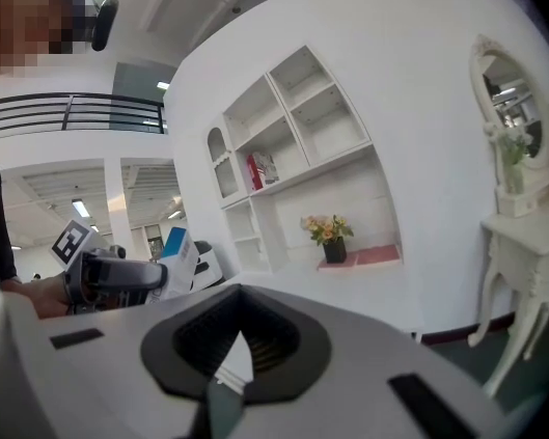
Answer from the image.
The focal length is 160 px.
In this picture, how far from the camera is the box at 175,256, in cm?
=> 14.1 centimeters
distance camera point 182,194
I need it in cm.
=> 188.5 centimeters
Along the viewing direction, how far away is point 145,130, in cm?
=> 176.3 centimeters
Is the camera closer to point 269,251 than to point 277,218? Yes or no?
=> yes
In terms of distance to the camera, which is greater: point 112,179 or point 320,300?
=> point 112,179
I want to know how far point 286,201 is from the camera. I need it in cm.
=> 108.5 centimeters
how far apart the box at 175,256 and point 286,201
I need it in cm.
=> 97.6 centimeters
